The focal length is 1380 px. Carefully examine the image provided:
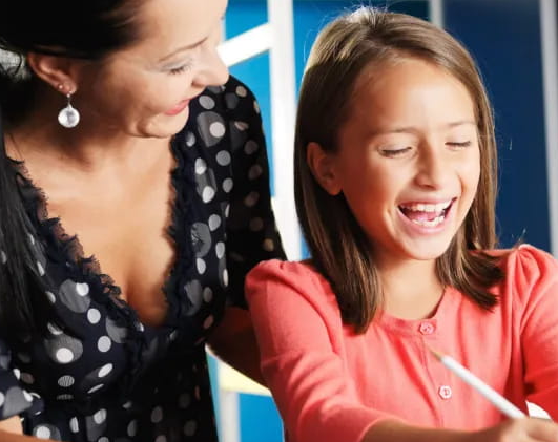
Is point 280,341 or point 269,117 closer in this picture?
point 280,341

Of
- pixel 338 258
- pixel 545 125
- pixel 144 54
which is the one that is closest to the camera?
pixel 144 54

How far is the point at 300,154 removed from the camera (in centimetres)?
142

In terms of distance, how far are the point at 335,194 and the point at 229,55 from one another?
6.09 ft

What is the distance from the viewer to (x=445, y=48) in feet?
4.44

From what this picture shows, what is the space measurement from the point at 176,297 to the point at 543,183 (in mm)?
1870

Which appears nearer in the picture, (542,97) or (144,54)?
(144,54)

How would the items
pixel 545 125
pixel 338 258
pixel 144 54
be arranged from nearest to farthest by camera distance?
pixel 144 54, pixel 338 258, pixel 545 125

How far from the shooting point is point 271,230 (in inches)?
54.0

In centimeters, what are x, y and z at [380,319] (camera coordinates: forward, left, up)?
(131, -10, -9)

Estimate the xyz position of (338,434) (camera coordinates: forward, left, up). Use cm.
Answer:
(108, -5, -17)

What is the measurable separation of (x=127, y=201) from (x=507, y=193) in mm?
2020

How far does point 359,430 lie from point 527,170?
6.85 feet

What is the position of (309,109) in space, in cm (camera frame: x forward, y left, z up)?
(142, -3, 11)

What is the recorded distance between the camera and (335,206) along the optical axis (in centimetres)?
137

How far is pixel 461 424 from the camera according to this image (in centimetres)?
127

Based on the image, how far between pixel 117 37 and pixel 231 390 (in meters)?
2.14

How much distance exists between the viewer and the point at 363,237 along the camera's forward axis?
136cm

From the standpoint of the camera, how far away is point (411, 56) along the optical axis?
1.34 meters

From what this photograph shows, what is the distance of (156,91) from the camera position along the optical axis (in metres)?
1.12

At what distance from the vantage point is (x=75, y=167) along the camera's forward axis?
125cm

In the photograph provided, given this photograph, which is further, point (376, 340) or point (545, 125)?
point (545, 125)

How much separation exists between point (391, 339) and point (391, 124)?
20 centimetres
